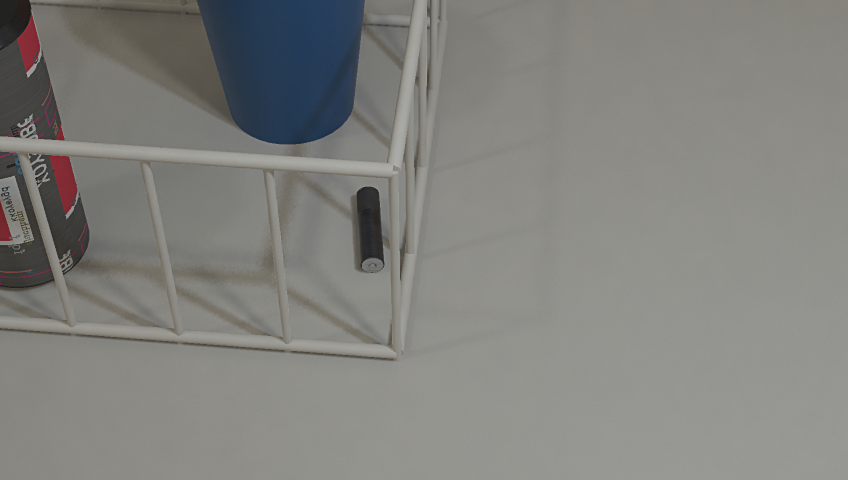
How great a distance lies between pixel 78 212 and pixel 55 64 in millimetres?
138

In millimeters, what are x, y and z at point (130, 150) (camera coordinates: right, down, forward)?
(-106, -32, 498)

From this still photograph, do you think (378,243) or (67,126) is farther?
(67,126)

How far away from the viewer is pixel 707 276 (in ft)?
1.987

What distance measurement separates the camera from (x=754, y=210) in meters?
0.633

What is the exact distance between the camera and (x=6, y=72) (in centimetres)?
51.6

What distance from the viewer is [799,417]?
0.555m

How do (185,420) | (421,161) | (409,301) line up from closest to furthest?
(185,420)
(409,301)
(421,161)

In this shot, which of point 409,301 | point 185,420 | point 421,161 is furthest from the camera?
point 421,161

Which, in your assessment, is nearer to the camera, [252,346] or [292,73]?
[252,346]

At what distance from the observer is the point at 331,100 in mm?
649

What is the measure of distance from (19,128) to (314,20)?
13.7cm

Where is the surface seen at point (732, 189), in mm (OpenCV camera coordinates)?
(144, -23, 642)

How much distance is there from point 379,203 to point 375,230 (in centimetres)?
2.0

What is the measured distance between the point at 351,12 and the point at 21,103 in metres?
0.157

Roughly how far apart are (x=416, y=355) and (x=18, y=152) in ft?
0.593

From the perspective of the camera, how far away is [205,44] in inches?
28.07

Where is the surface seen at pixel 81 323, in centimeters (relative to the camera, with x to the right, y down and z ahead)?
(-14.4, 3.5, 57.9)

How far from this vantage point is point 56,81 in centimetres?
69.3

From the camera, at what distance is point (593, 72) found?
2.291ft

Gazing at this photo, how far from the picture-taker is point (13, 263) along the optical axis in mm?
583

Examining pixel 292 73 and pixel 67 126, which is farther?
pixel 67 126

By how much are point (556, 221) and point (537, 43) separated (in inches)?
4.99
